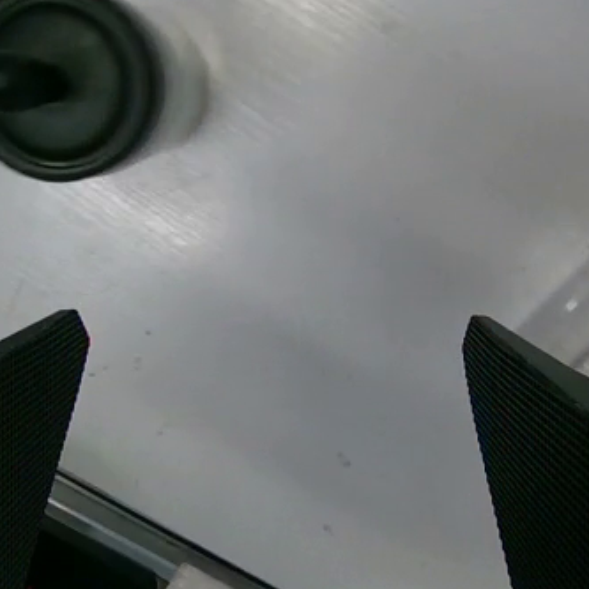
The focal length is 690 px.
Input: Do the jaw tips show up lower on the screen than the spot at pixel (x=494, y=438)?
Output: No.
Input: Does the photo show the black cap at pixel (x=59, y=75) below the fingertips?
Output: No.
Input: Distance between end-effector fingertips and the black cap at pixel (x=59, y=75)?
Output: 100 mm away.
